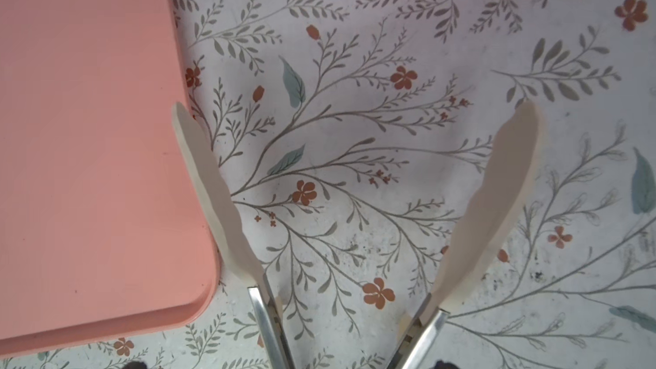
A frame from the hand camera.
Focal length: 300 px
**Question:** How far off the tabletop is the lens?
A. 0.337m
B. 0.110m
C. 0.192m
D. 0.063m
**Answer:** C.

